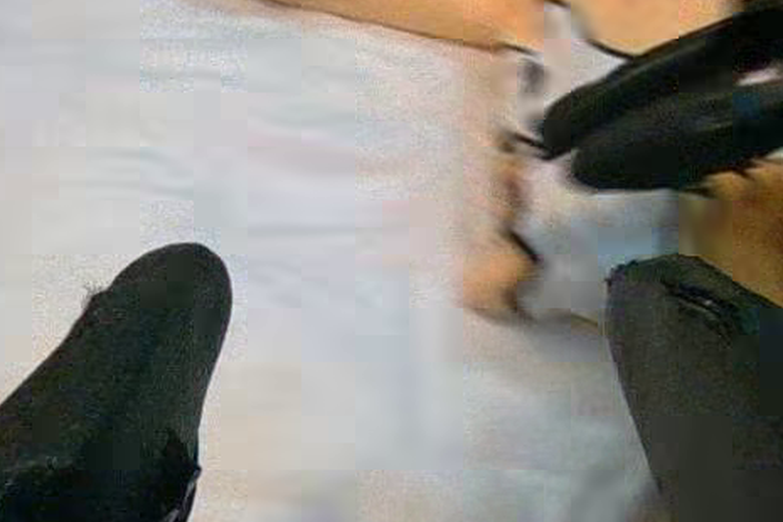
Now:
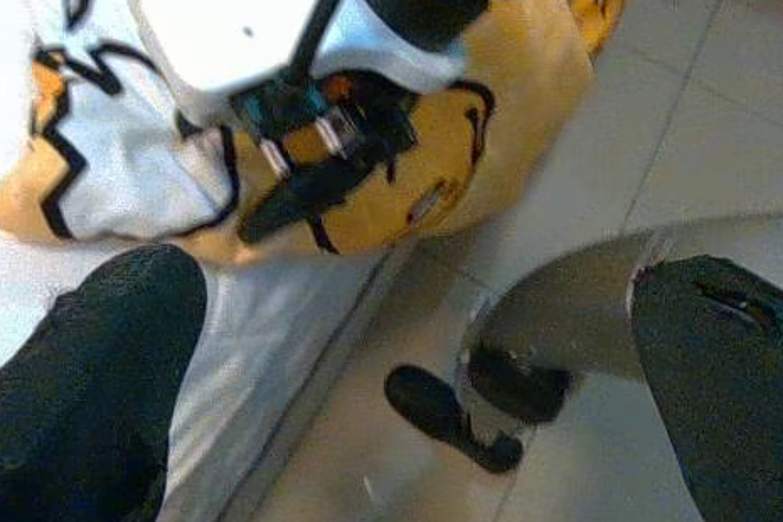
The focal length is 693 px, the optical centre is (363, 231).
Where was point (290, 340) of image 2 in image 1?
hidden
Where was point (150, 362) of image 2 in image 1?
on the gripper
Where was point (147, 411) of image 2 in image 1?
on the gripper
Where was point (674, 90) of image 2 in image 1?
out of view
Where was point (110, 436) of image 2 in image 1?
on the gripper
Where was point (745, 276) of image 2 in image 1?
on the gripper
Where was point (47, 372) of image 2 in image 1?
on the gripper
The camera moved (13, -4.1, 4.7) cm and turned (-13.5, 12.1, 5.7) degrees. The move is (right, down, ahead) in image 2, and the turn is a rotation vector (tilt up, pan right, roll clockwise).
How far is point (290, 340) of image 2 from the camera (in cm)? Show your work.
In image 1: hidden, so can't triangulate
Depth by eye: about 38.0 cm
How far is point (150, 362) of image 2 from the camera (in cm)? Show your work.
In image 1: it moves with the camera, so can't triangulate
Depth by eye: about 8.1 cm
